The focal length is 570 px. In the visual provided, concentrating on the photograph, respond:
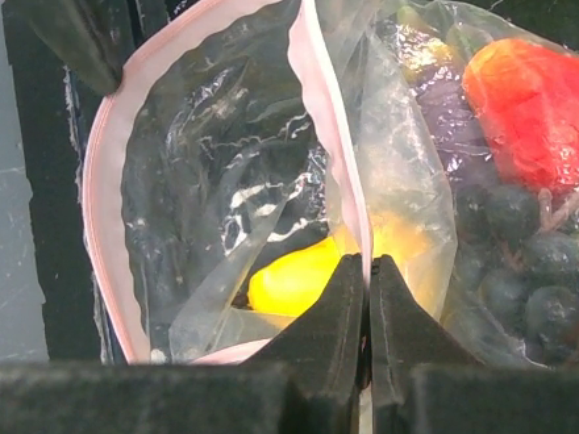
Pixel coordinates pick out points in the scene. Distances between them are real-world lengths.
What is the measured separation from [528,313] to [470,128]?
0.244ft

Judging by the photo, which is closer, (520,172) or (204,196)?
(520,172)

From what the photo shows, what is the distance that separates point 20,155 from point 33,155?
1.6cm

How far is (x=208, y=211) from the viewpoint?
1.165 feet

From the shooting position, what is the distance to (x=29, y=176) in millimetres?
461

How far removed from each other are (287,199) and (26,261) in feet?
0.72

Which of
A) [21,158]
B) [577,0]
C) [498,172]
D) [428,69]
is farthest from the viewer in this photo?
[21,158]

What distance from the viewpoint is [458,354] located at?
0.08 metres

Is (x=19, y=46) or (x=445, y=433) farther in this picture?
(x=19, y=46)

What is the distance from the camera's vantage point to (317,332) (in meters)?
0.09

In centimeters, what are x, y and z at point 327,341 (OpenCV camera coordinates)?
(0.6, 1.9, 8.9)

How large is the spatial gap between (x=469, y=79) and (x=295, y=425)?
7.93 inches

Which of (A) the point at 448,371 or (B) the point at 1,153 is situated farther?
(B) the point at 1,153

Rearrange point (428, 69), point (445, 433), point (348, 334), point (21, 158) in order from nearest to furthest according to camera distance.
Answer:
1. point (445, 433)
2. point (348, 334)
3. point (428, 69)
4. point (21, 158)

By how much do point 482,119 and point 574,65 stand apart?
0.134 ft

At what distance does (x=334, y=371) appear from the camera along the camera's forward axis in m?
0.08

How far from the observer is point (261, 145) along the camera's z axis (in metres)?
0.35

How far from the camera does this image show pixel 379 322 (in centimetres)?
9.7

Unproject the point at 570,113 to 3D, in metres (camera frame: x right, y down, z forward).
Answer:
(0.100, -0.037, 0.190)

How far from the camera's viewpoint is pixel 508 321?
0.18 m

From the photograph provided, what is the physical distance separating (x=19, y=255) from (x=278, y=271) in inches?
11.11

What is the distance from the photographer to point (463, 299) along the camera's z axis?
0.19 metres

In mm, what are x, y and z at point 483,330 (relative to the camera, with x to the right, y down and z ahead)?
(63, 37, 180)
